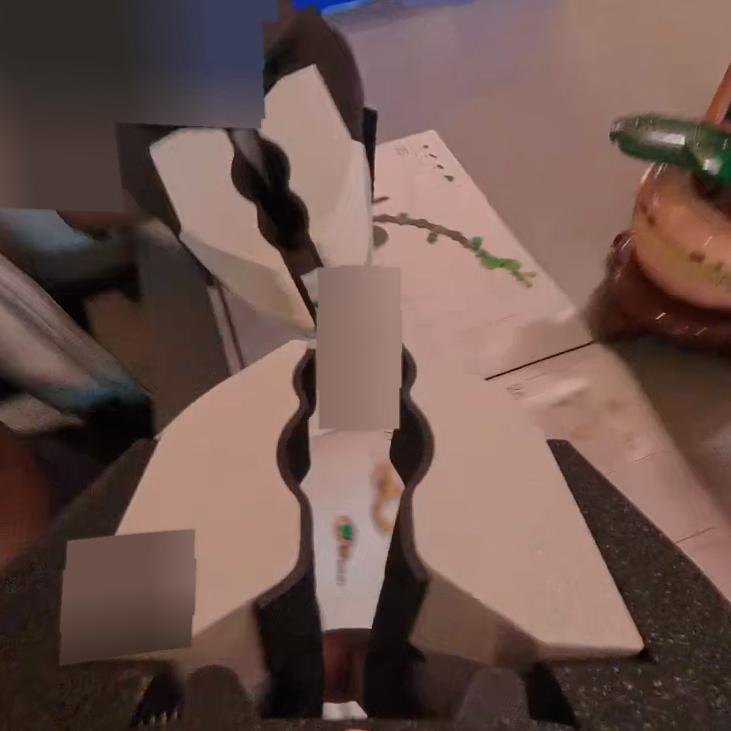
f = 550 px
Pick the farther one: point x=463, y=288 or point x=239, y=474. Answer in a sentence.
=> Between point x=463, y=288 and point x=239, y=474, the object deeper in the scene is point x=463, y=288.
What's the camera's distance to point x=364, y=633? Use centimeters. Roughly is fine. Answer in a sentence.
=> The image puts point x=364, y=633 at a depth of 21 cm.
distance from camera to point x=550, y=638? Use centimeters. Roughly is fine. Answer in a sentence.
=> Point x=550, y=638 appears at a camera distance of 6 cm.
